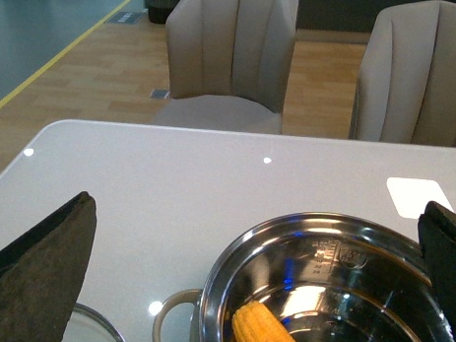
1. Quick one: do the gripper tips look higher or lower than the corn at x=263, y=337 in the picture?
The gripper tips are higher in the picture.
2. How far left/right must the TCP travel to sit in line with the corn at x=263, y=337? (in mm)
Approximately 28 mm to the right.
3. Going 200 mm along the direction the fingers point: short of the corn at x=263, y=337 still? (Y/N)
N
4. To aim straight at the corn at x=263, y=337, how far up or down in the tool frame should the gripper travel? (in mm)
250 mm down in the wrist view.
